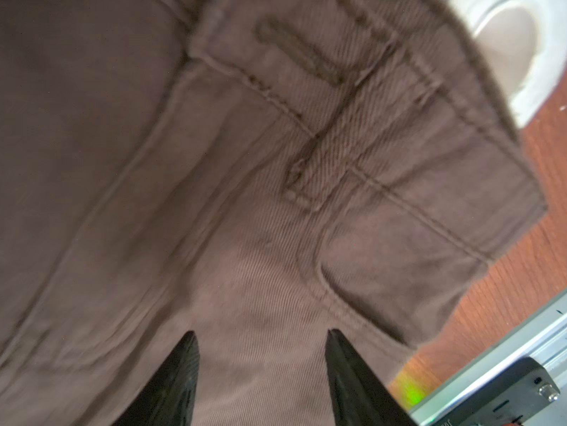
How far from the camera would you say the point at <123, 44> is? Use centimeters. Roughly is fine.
7 cm

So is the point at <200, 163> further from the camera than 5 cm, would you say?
yes

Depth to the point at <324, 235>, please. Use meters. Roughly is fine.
0.11 m

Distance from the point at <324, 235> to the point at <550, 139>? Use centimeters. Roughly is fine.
12 cm

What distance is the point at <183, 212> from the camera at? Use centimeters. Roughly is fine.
10 cm

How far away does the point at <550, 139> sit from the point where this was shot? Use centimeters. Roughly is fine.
12 cm

